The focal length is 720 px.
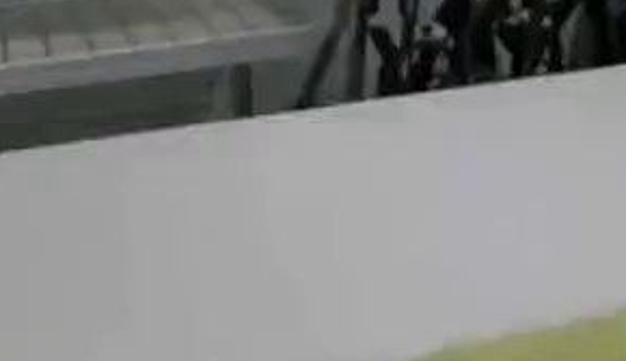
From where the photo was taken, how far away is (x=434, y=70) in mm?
1198

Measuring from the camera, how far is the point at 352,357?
0.301 m

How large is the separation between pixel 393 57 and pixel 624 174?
30.99 inches

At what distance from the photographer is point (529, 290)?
352 mm

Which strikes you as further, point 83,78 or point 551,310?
point 83,78

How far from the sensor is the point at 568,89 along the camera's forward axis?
615 millimetres

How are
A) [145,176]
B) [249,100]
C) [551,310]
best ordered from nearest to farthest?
[551,310], [145,176], [249,100]

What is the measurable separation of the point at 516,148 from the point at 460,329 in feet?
0.695

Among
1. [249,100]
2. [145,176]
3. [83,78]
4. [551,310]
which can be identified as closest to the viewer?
[551,310]

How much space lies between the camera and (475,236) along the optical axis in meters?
0.395

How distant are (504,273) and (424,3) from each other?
0.885 metres

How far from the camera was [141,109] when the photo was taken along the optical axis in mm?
1312

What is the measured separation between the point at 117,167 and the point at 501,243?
0.778ft

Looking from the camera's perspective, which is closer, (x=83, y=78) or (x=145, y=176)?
(x=145, y=176)

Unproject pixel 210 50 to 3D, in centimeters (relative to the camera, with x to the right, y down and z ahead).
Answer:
(-14.1, -17.4, 96.4)

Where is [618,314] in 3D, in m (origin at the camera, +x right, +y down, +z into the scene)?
(0.130, 0.059, 0.339)

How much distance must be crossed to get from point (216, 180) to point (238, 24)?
65.8cm

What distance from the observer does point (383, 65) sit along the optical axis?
1275 mm

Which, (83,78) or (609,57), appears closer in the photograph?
(83,78)

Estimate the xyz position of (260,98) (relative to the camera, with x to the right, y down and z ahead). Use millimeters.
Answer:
(-115, -169, 1500)

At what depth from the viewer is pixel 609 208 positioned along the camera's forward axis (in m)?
0.431

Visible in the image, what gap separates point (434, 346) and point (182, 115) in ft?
3.596

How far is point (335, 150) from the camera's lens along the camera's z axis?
49.3cm
